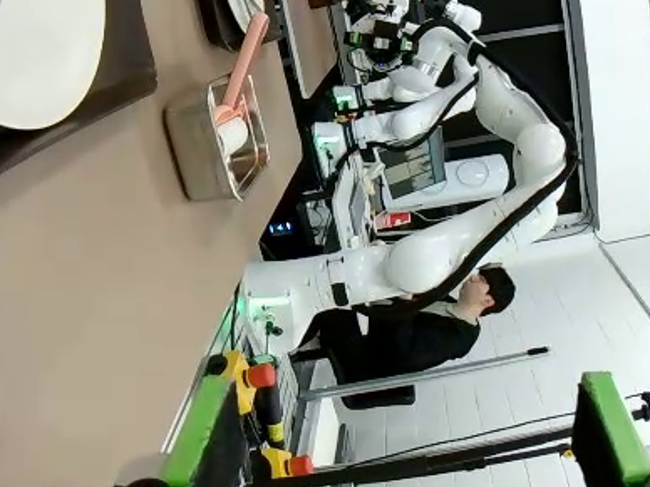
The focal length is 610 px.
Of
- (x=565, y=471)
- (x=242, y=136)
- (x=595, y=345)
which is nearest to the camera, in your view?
(x=242, y=136)

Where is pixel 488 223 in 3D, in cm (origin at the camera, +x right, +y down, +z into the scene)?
(30.5, -3.7, 111.3)

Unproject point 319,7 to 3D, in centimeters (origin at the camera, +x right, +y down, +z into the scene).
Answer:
(-4.4, -104.1, 256.0)

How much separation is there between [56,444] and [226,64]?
62.6cm

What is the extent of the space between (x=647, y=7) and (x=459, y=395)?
10.892 ft

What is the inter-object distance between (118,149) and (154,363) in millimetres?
182

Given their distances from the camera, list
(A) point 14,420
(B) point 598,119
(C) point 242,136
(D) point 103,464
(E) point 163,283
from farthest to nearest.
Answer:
1. (B) point 598,119
2. (C) point 242,136
3. (E) point 163,283
4. (D) point 103,464
5. (A) point 14,420

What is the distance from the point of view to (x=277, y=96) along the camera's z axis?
1.113 metres

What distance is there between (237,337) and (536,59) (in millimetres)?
4366

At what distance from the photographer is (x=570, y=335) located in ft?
12.485

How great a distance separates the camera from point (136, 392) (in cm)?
45.5

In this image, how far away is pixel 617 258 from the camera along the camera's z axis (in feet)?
14.596

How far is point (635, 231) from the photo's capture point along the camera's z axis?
4784mm

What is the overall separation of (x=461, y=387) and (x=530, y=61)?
2746 millimetres

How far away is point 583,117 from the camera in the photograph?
4.622 metres

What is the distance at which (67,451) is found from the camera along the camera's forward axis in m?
0.353

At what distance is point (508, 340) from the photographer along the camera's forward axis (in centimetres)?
396.5

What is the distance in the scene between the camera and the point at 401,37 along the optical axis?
120.6cm

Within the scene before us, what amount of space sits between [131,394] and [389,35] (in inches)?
37.84

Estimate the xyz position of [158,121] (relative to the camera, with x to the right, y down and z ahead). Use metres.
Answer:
(-0.169, -0.120, 0.587)

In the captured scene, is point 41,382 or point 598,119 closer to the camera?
point 41,382

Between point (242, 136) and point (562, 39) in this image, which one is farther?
point (562, 39)

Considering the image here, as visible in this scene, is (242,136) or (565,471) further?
(565,471)
